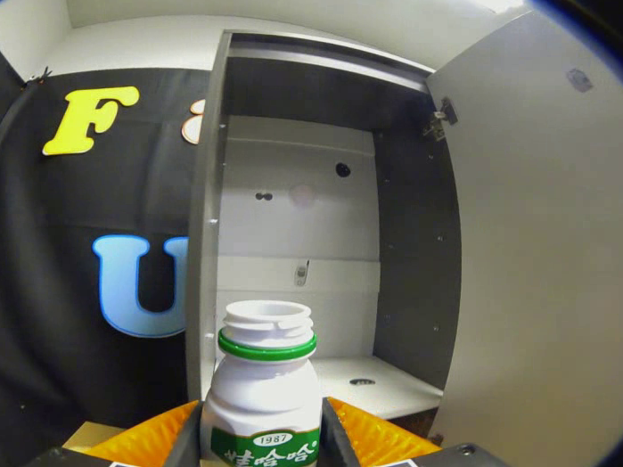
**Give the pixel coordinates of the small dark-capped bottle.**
not in the image

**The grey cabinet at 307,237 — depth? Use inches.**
about 23.9 in

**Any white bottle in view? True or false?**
true

